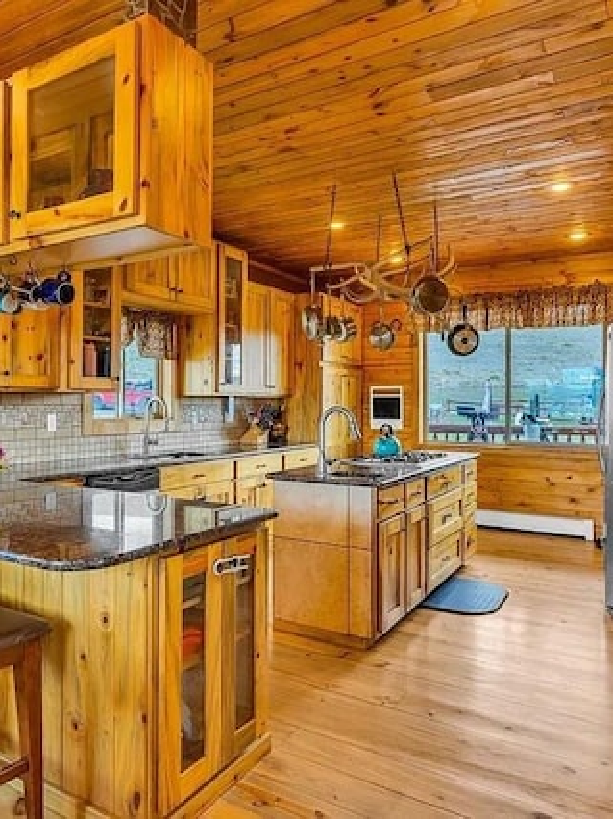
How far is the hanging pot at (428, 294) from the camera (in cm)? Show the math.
Edge pixels: (430, 274), (430, 315)
Actual size ≈ 22.5 cm
Size in the image = 315 − 274 = 41 px
Focal length ≈ 620 px
Distance = focal length × actual size ÷ size in the image = 620 × 22.5 ÷ 41 = 340.2 cm
